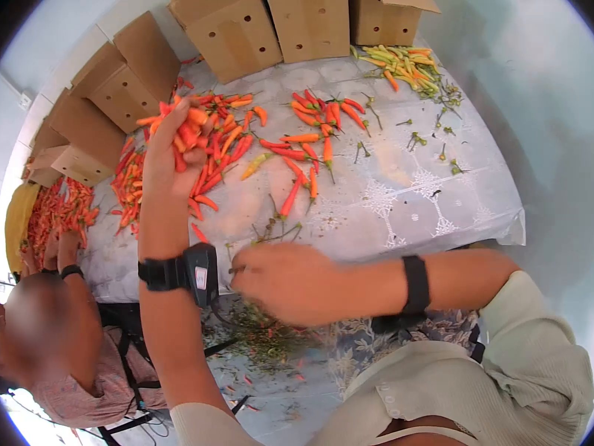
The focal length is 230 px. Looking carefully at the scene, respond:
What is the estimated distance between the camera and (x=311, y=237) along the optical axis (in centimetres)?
31.3

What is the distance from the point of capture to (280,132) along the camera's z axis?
1.212 feet

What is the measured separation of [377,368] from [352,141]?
15.80 inches

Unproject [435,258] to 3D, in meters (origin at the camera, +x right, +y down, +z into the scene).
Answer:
(0.142, 0.035, 0.201)

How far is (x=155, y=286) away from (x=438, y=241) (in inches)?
14.51

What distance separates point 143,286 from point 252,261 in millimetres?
141

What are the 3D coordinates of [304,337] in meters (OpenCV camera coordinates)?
(0.032, 0.513, 0.931)

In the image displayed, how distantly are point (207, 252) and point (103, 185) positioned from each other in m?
0.467

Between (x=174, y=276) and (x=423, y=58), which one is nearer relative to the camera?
(x=174, y=276)

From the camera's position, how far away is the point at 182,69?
53.4 cm

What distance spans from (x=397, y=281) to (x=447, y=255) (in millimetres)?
63

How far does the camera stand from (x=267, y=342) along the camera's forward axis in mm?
958

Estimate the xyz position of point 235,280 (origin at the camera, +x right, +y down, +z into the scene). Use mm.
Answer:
(-65, 60, 231)

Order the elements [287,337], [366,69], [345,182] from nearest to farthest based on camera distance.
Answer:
[345,182]
[366,69]
[287,337]

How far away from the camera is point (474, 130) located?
309 mm

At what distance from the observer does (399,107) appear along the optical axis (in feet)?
1.134

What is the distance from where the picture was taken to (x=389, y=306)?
0.639 feet

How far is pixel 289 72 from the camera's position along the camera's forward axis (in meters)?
0.418

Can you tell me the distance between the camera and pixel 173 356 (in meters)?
0.194

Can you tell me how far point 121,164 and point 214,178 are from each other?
31.1 centimetres

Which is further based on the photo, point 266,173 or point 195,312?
point 266,173

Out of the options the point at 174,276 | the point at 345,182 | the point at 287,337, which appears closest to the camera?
the point at 174,276
